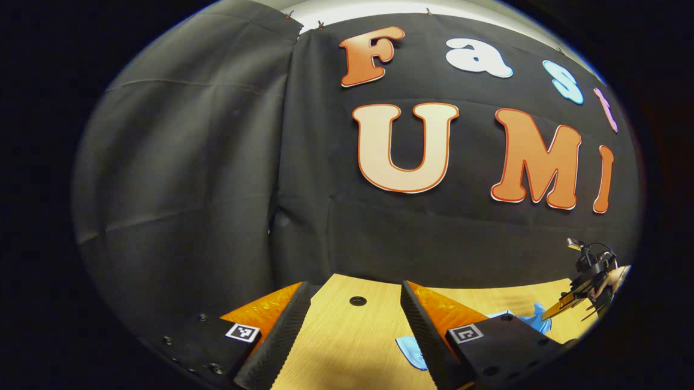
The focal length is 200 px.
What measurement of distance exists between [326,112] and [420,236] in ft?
1.956

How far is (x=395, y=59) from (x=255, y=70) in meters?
0.494

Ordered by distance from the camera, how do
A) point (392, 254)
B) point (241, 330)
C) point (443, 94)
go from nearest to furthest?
point (241, 330) < point (443, 94) < point (392, 254)

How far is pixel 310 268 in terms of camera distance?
0.676 m

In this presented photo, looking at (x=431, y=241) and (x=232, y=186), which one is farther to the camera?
(x=431, y=241)

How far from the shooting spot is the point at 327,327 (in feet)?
1.300

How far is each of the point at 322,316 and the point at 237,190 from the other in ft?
1.559

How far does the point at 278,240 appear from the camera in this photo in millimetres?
627

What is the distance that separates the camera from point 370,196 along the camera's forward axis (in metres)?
0.619

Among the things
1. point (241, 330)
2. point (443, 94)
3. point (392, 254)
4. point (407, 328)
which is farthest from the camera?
point (392, 254)

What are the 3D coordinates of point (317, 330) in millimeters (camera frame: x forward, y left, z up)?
(379, 83, -401)

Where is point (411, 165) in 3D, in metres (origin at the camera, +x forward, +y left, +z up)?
(0.550, -0.193, 0.102)

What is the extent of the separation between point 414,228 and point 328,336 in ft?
1.456

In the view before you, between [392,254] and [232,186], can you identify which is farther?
[392,254]

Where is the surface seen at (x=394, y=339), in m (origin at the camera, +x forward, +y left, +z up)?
(0.343, -0.114, -0.416)

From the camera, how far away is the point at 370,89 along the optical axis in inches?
22.76

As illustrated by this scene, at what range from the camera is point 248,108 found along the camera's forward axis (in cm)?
49.6

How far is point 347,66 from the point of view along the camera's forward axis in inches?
23.49

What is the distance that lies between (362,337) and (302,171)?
0.611 metres

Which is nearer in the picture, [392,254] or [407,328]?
[407,328]

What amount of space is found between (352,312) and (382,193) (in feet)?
1.418

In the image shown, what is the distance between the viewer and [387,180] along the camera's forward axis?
23.04 inches

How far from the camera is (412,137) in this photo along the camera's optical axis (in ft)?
1.764
